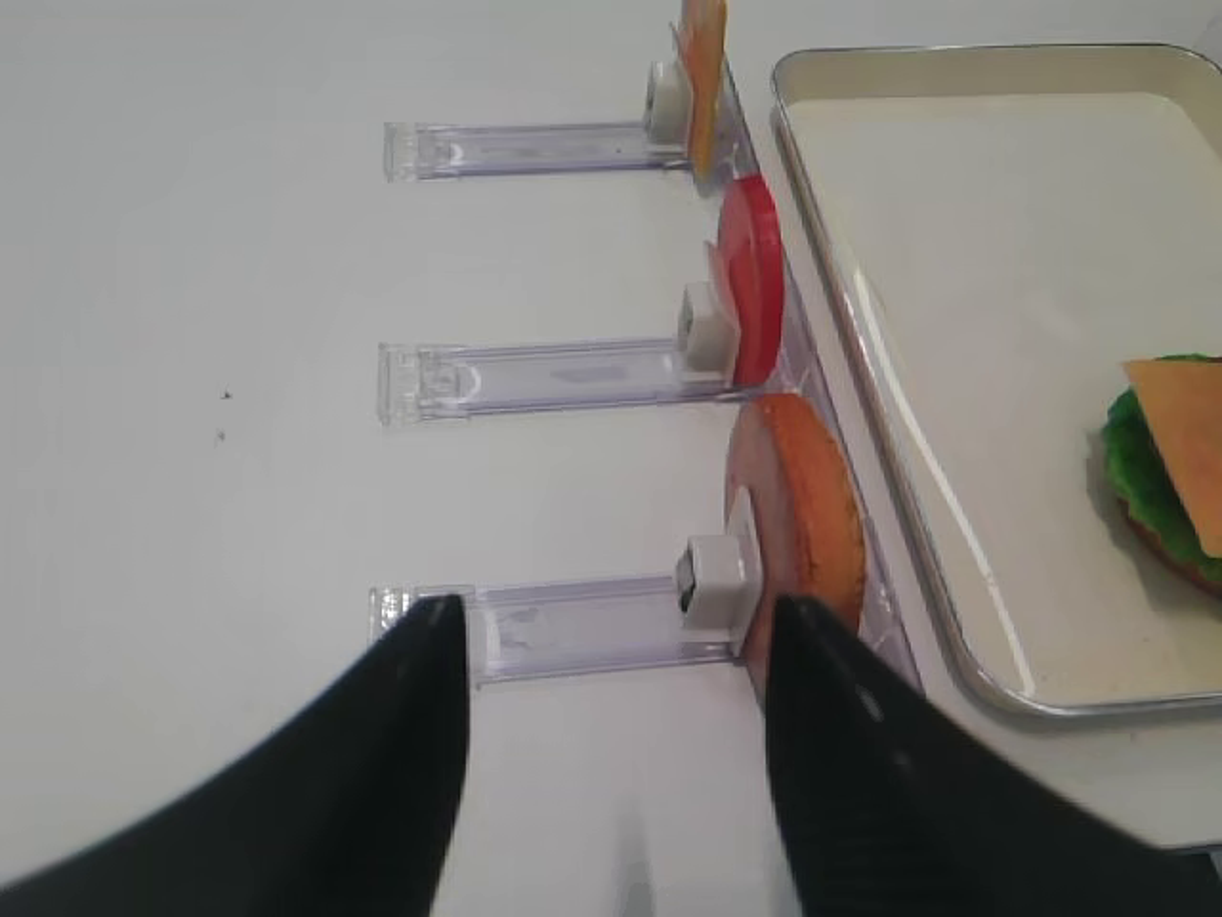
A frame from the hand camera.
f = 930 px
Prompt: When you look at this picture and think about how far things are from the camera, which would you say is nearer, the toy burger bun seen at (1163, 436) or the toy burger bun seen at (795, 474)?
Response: the toy burger bun seen at (795, 474)

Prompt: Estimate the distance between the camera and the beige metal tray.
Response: Approximately 18.2in.

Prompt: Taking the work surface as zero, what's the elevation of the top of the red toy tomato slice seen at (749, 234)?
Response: Its top is 3.2in up.

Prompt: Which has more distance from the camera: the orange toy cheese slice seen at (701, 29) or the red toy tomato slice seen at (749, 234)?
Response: The more distant is the orange toy cheese slice.

